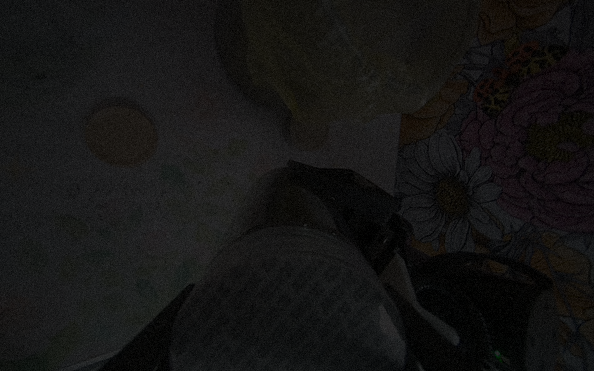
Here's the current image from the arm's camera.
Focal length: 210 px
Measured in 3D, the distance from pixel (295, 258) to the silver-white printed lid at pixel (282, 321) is two centimetres.
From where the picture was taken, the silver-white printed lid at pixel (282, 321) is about seven centimetres away.
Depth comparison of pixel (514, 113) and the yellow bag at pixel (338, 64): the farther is pixel (514, 113).
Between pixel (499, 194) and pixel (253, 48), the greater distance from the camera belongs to pixel (499, 194).
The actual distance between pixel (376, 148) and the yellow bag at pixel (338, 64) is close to forty-nine centimetres.
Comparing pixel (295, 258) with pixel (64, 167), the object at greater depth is pixel (64, 167).
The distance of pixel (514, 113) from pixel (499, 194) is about eighteen centimetres.
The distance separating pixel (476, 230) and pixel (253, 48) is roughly sixty-seven centimetres.
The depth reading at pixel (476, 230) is fifty-four centimetres.
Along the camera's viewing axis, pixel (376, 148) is fifty-nine centimetres out.
